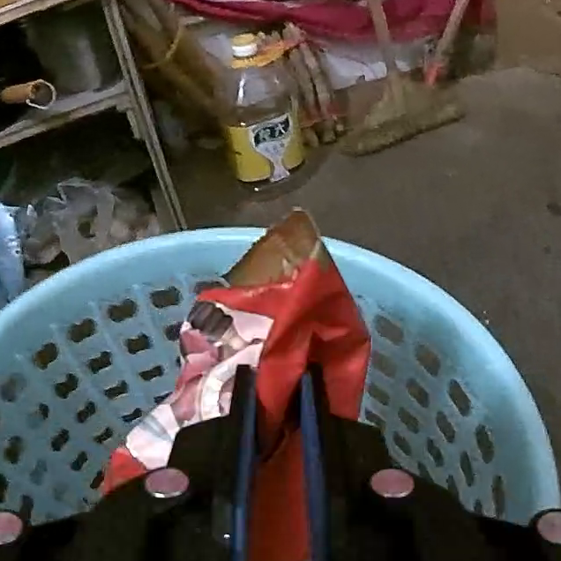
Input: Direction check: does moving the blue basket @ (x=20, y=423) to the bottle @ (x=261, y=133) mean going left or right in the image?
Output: right
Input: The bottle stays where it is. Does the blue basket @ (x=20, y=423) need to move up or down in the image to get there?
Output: up
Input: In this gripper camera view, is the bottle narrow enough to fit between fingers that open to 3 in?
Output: no
